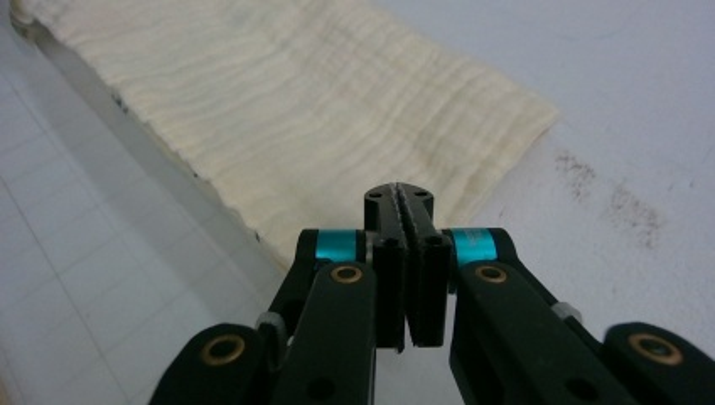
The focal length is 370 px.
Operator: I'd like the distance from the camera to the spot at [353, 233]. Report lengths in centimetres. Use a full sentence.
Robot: In this image, the depth of the spot at [353, 233] is roughly 8.6 centimetres.
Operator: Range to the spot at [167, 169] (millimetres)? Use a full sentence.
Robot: The spot at [167, 169] sits 164 millimetres from the camera.
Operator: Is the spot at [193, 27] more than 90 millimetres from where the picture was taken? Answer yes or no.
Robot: Yes
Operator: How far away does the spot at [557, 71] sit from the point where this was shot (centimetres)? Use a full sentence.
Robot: The depth of the spot at [557, 71] is 20.3 centimetres.
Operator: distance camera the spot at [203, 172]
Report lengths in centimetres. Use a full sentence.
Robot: Relative to the camera, the spot at [203, 172] sits at a depth of 15.7 centimetres.
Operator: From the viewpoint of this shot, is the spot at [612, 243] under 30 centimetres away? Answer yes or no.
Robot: Yes
